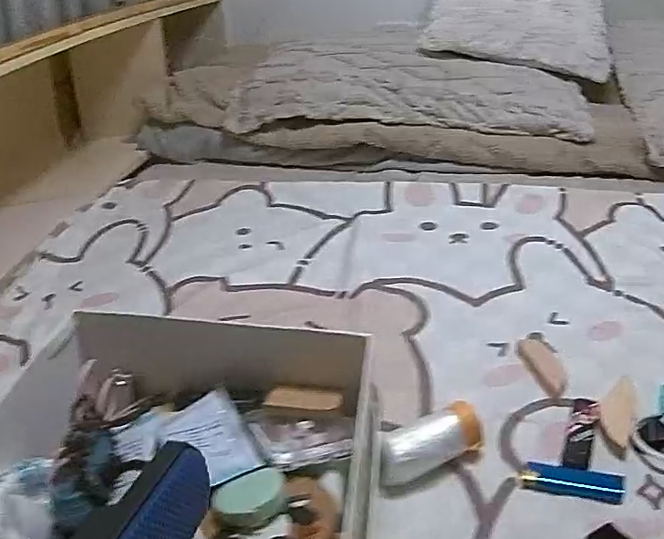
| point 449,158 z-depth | 37.4 inches |
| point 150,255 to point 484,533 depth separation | 15.6 inches |
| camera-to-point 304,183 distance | 36.7 inches |
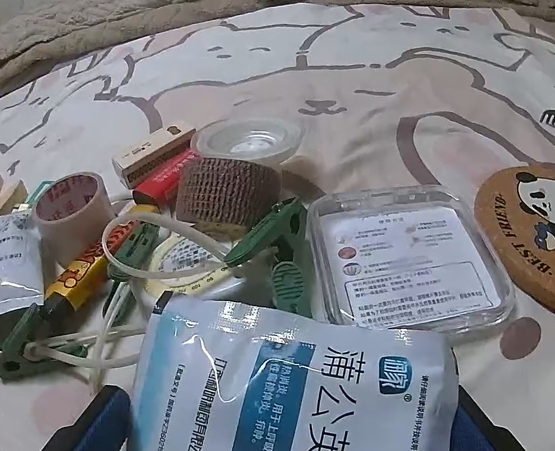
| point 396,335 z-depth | 3.6 inches |
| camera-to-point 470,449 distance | 2.8 inches |
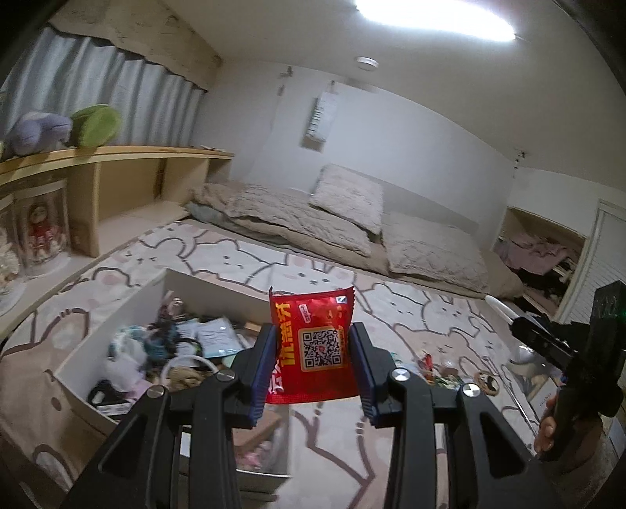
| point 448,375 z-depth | 18.7 inches |
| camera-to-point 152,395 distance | 2.4 inches |
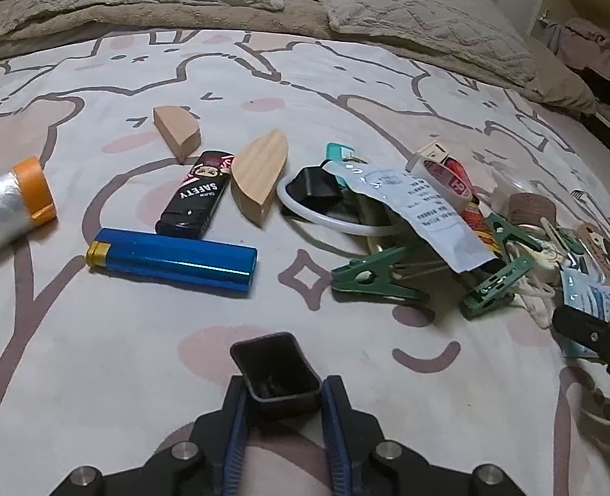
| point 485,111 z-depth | 20.3 inches |
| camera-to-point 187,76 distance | 13.9 inches |
